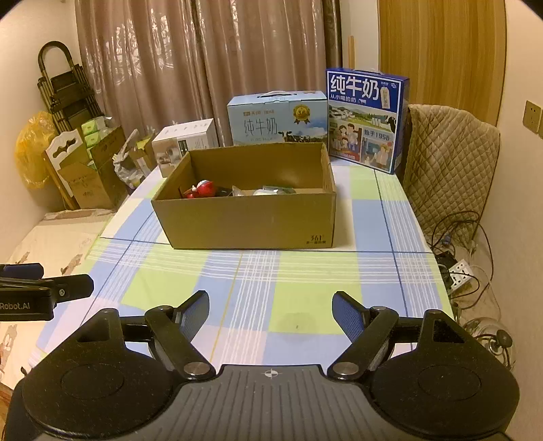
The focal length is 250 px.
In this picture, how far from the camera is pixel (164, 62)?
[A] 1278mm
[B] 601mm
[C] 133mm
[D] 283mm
A

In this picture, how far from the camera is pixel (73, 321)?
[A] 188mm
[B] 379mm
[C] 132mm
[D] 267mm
B

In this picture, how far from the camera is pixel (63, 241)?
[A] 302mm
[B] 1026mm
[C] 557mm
B

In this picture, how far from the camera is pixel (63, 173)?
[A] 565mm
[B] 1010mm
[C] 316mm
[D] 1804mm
B

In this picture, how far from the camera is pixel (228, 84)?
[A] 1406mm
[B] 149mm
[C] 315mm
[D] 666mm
A

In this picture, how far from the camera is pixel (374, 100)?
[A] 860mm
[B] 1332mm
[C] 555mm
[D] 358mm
C

